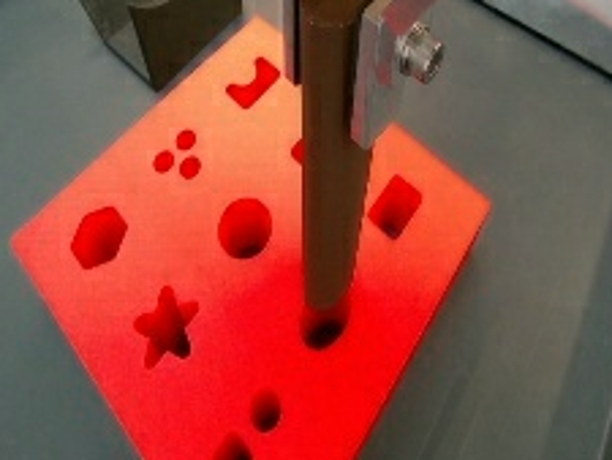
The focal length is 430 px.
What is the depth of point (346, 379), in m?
0.24
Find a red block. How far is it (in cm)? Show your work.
Position in the image: (189, 319)
Edges: (128, 131), (380, 410)
Size in pixels = sqrt((380 - 128)**2 + (410 - 131)**2) = 376 px
Actual size ~ 22.5 cm
Distance from the camera = focal length * actual size / size in pixels = 430 * 22.5 / 376 = 25.7 cm
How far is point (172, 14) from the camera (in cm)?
38.0
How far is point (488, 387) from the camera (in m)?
0.28
